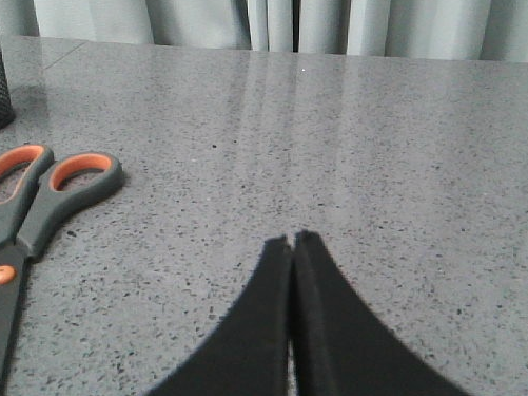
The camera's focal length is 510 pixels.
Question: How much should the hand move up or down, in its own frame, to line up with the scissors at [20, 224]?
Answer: down 6.3 centimetres

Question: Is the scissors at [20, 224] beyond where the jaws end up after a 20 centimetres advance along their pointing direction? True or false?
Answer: false

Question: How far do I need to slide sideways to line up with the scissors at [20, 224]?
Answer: left 13.6 centimetres

